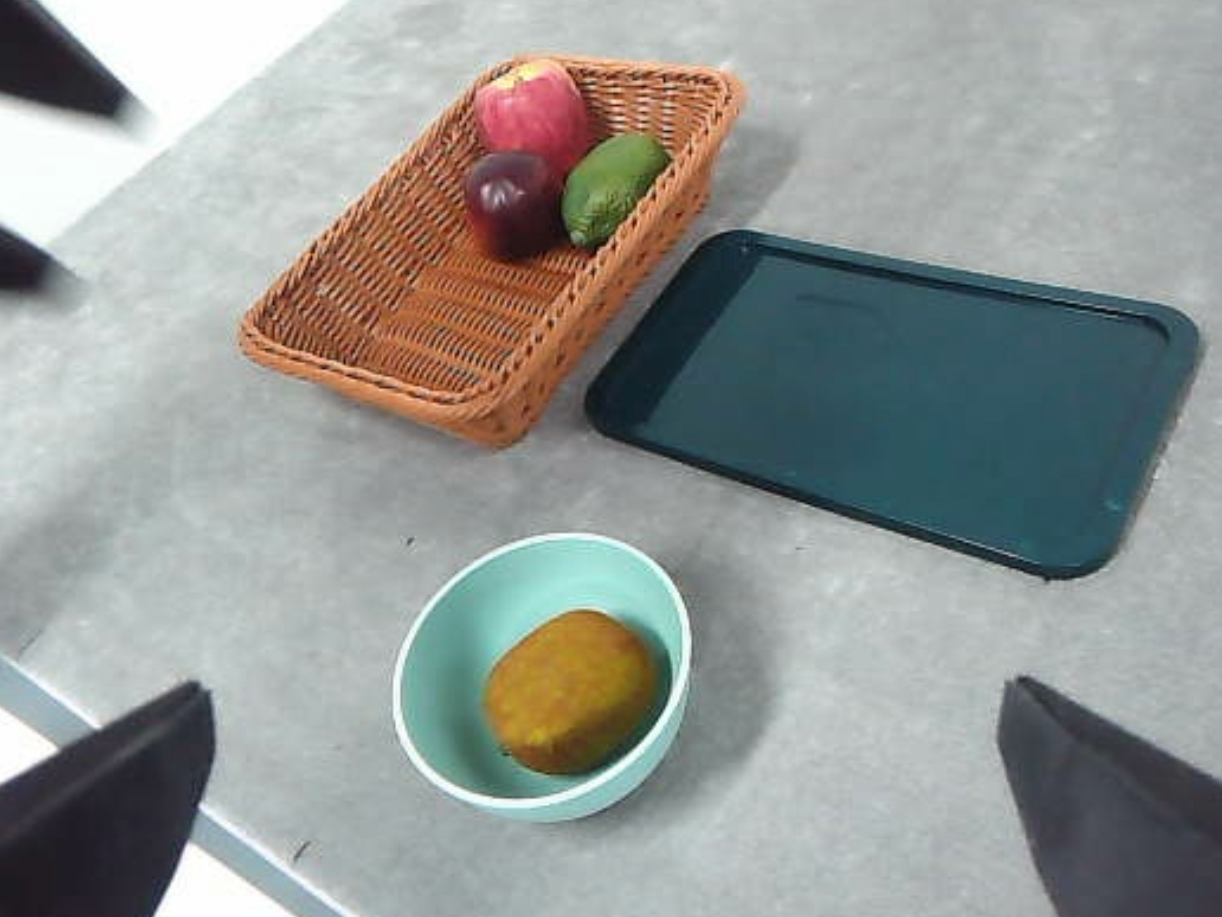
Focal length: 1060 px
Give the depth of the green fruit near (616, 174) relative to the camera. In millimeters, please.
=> 603 mm
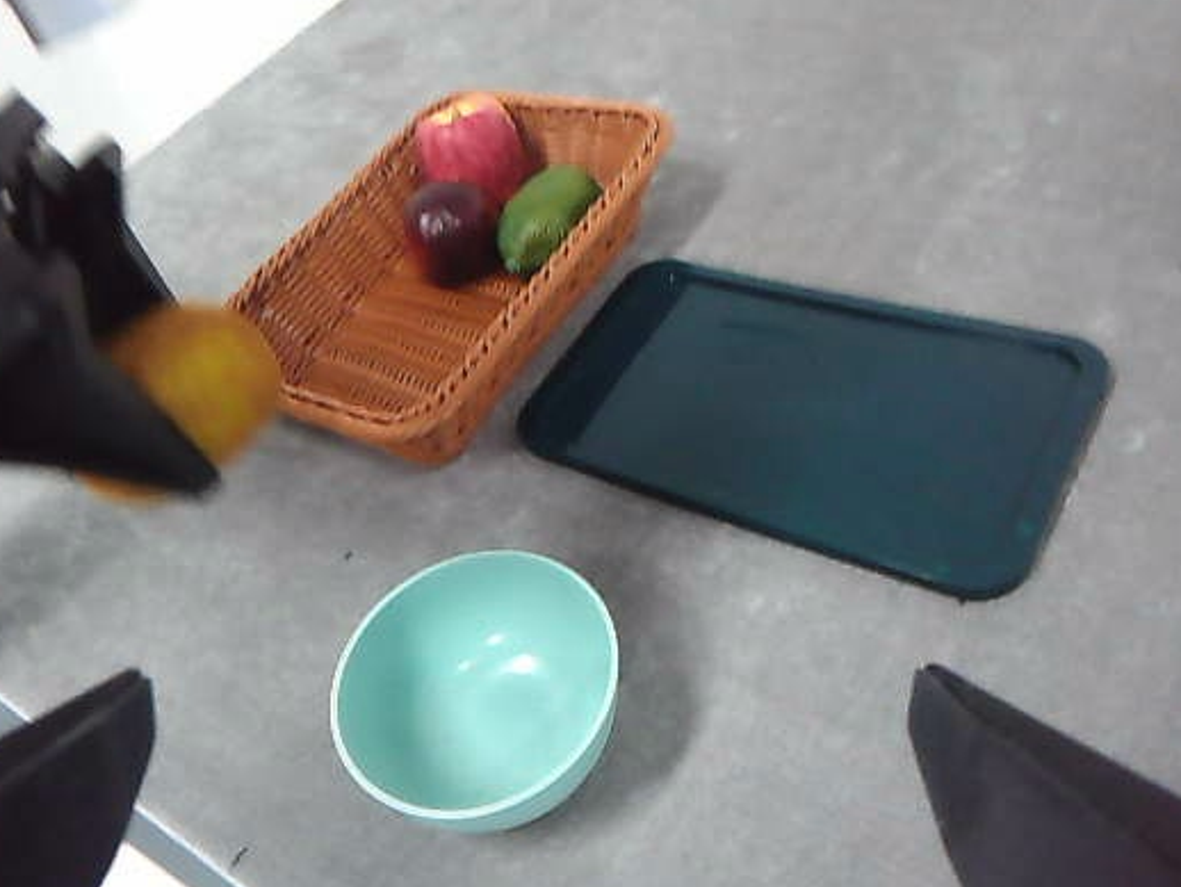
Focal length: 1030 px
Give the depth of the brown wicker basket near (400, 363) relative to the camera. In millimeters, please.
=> 624 mm
